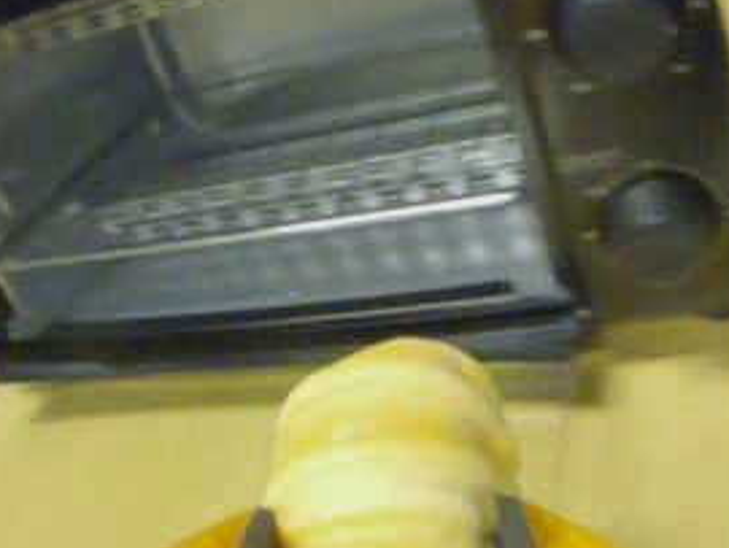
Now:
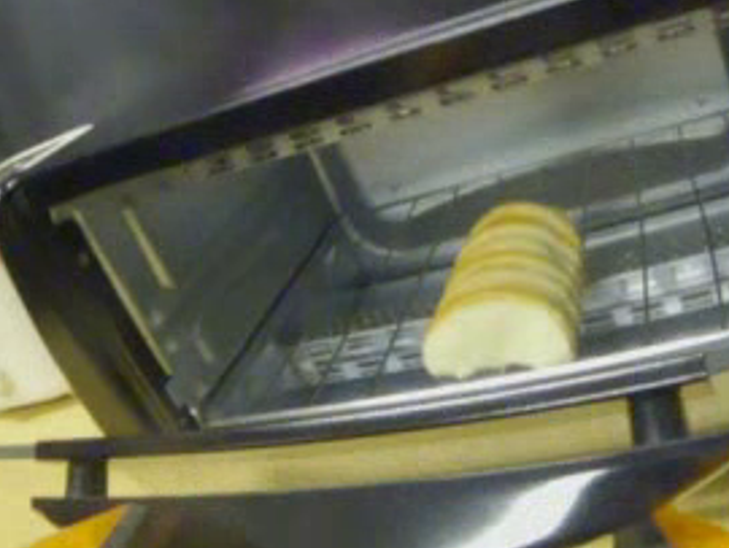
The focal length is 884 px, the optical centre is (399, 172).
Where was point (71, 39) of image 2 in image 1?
out of view
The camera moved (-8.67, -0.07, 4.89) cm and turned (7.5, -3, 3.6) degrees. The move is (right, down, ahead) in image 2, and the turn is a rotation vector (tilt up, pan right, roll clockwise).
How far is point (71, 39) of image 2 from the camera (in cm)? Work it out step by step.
In image 1: out of view, so can't triangulate
Estimated depth ~ 87.8 cm
